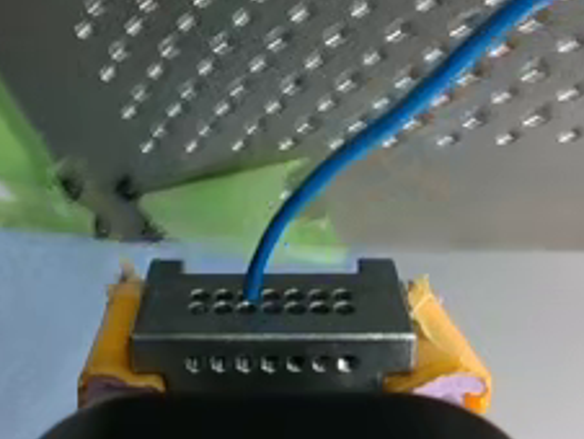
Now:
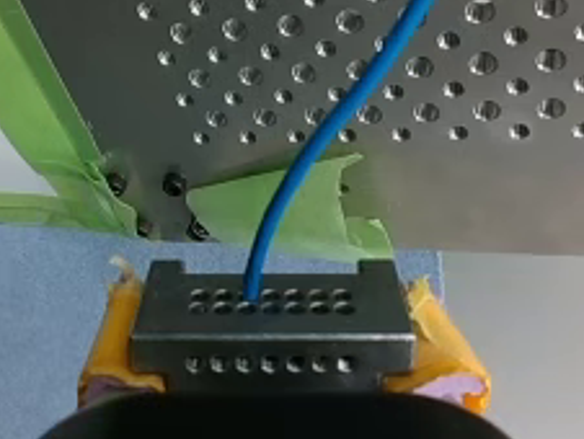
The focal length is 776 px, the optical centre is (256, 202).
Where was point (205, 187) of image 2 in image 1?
[159, 191]
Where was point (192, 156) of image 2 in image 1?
[141, 163]
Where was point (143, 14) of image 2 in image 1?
[81, 33]
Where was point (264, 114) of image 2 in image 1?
[210, 125]
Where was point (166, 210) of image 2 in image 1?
[122, 213]
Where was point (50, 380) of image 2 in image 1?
[16, 375]
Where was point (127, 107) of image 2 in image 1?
[74, 119]
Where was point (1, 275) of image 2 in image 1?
out of view
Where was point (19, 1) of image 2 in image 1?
out of view
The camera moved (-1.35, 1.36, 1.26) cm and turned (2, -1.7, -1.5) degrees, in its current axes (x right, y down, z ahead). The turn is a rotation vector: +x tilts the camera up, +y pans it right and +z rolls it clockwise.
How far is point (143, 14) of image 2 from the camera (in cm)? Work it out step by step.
In image 1: (81, 33)
Lens distortion: small
With the camera's turn undone = (81, 33) rotated by (-2, 1.7, 1.5) degrees = (110, 58)
Shift in y = 58 − 14 = 44 px
Pixels from centre = 58 − 202 = -144 px
Depth = (focal length × move down − pixels from centre × move ahead) ÷ shift = (776 × 1.36 − (-144) × 1.26) ÷ 44 = (1055.36 − (-181.44)) ÷ 44 = 1236.8 ÷ 44 = 28.1 cm
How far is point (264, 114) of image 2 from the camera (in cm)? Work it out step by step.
In image 1: (210, 125)
Lens distortion: small
With the camera's turn undone = (210, 125) rotated by (-2, 1.7, 1.5) degrees = (235, 151)
Shift in y = 151 − 114 = 37 px
Pixels from centre = 151 − 202 = -51 px
Depth = (focal length × move down − pixels from centre × move ahead) ÷ shift = (776 × 1.36 − (-51) × 1.26) ÷ 37 = (1055.36 − (-64.26)) ÷ 37 = 1119.62 ÷ 37 = 30.3 cm
